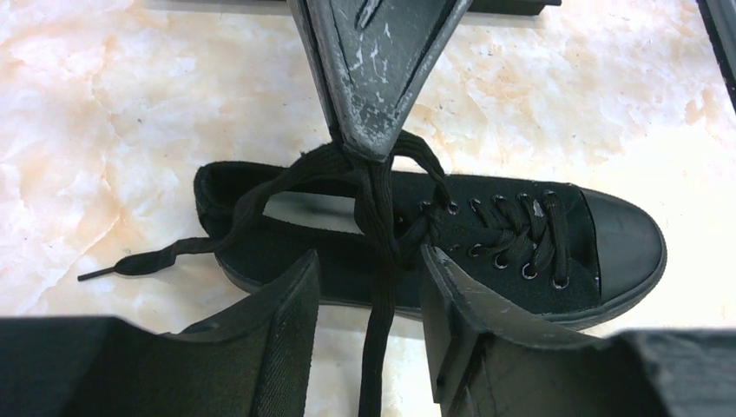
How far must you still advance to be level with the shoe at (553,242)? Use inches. 1.3
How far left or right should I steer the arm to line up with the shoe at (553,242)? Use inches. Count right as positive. +3.7
